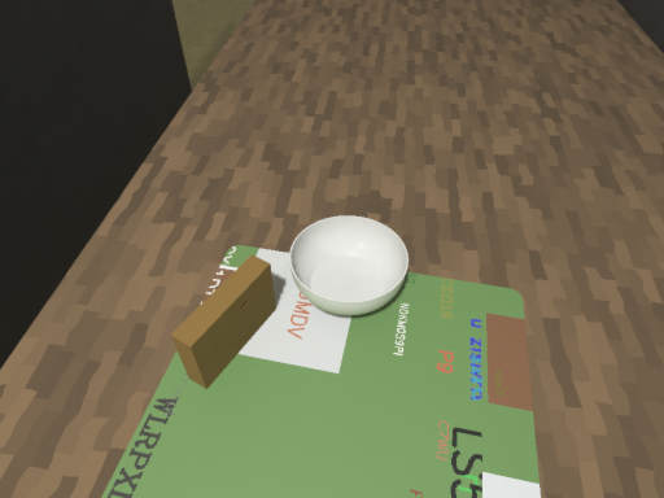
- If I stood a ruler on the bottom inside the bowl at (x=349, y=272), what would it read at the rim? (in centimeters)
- 4.0 centimeters
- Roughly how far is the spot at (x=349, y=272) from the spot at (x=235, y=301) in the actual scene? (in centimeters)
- 13.9 centimeters
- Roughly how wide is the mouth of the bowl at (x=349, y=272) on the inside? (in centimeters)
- 10.9 centimeters
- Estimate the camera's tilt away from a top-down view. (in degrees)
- 44°
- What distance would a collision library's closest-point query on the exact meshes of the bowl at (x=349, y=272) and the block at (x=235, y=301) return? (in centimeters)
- 1.9 centimeters
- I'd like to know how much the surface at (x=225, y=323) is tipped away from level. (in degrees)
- 89°
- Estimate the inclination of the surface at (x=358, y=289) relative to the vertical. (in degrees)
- 90°
